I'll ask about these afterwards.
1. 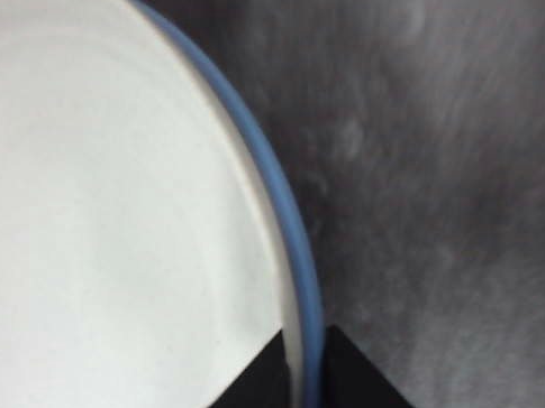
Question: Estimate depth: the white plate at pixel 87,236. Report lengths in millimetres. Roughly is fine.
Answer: About 182 mm from the camera.

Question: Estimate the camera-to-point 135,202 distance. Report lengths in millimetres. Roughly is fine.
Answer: Close to 171 mm.

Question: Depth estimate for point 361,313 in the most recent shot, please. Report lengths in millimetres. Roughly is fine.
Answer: Approximately 169 mm.

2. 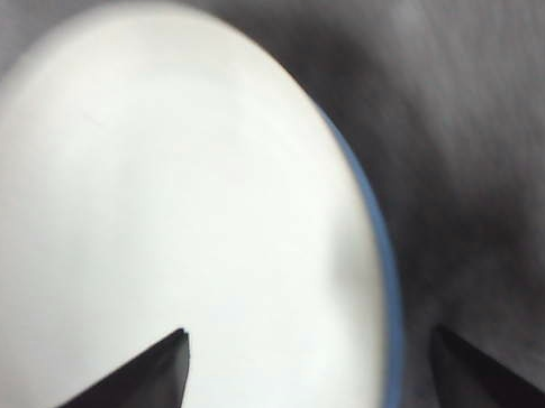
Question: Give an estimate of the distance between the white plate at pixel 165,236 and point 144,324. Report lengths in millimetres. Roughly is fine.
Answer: About 36 mm.

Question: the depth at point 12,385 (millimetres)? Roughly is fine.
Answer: 234 mm from the camera.

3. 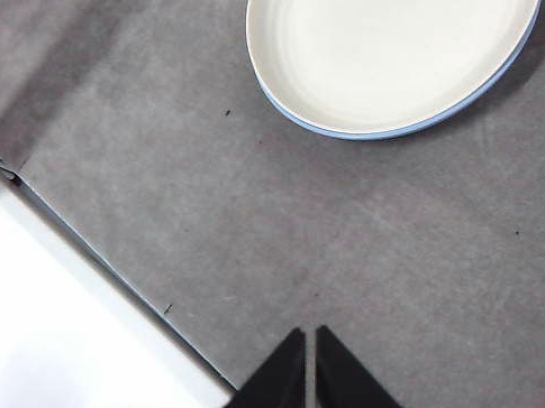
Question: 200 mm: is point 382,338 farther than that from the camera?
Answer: yep

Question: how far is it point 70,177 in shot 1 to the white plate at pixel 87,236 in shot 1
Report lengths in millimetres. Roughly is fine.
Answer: It comes to 21 mm.

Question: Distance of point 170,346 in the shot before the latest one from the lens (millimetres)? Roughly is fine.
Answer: Point 170,346 in the shot before the latest one sits about 111 mm away.

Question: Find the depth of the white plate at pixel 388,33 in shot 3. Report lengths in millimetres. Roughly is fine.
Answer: I'd say 362 mm.

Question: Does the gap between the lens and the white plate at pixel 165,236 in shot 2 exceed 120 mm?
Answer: yep

